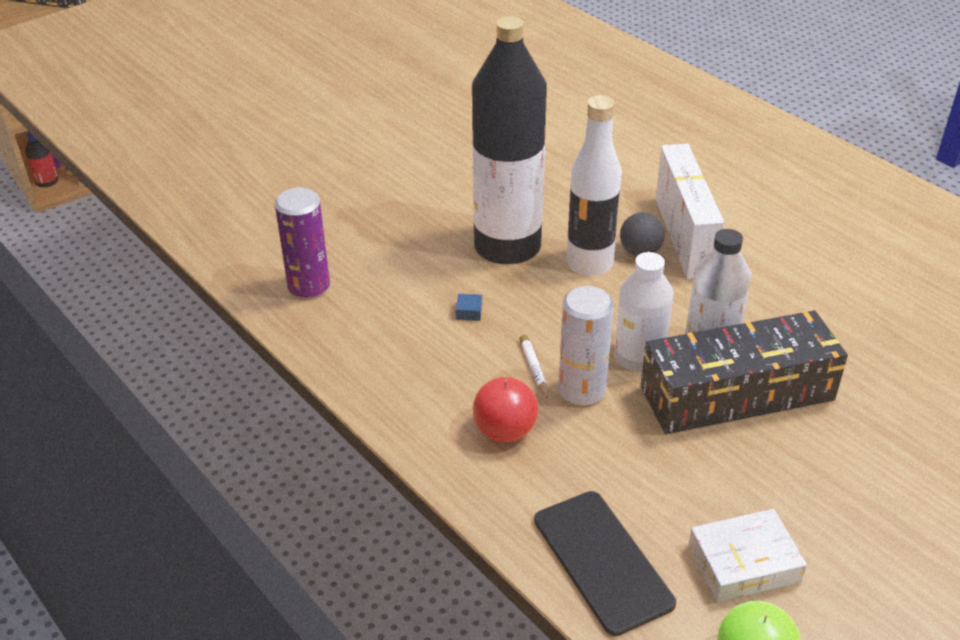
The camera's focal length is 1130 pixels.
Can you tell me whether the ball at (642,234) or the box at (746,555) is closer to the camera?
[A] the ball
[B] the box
B
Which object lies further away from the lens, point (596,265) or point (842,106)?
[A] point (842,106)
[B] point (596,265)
A
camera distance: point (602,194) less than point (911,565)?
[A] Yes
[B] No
B
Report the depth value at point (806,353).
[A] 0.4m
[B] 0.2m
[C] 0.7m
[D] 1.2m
D
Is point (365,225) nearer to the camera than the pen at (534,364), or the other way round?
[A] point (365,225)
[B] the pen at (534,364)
B
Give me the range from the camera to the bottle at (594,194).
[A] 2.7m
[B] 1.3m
B
